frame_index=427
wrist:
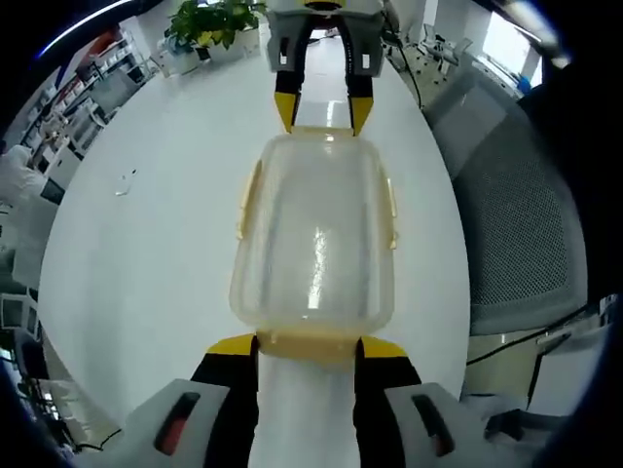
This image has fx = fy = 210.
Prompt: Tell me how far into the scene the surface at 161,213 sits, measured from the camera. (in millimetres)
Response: about 261 millimetres

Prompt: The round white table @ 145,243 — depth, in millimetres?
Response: about 243 millimetres

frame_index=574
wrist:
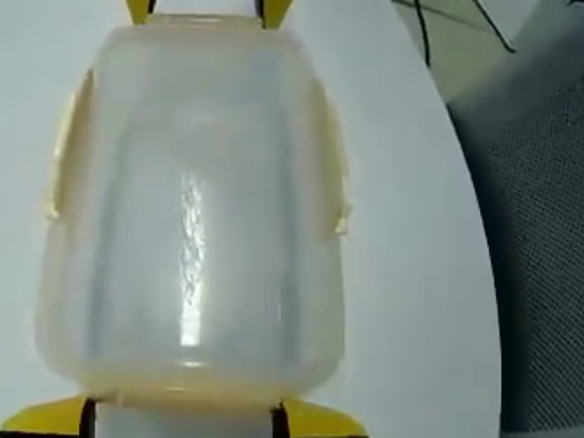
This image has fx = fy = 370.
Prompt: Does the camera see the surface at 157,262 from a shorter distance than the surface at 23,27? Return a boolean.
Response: true

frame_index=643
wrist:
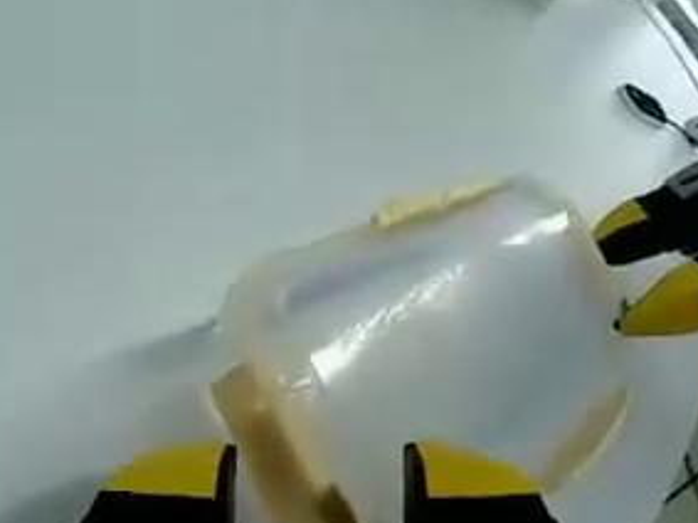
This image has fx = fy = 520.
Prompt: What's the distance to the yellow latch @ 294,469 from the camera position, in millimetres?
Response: about 118 millimetres

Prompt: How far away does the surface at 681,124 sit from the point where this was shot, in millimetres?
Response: about 706 millimetres

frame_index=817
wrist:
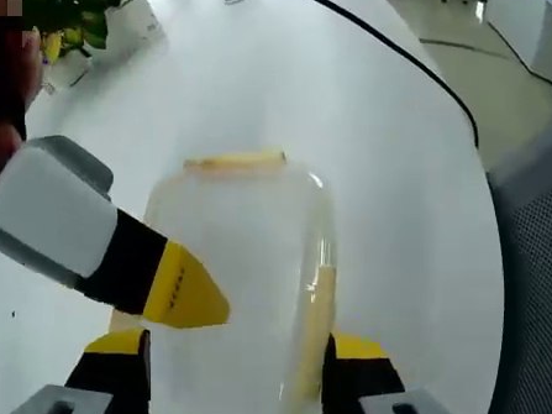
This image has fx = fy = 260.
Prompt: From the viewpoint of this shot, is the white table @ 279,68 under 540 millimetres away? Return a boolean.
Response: true

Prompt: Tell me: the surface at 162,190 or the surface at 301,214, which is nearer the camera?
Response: the surface at 301,214

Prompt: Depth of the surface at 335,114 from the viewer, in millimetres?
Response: about 244 millimetres

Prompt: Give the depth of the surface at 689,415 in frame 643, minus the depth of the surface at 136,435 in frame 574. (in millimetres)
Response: 209 millimetres

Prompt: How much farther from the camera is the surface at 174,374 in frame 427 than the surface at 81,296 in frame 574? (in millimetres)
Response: 27 millimetres

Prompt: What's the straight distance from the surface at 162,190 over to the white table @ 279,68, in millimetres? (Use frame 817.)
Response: about 203 millimetres

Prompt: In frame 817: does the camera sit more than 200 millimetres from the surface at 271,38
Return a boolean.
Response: true

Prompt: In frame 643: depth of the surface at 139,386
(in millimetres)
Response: about 177 millimetres

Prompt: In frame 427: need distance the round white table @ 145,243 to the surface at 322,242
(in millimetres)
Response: about 269 millimetres

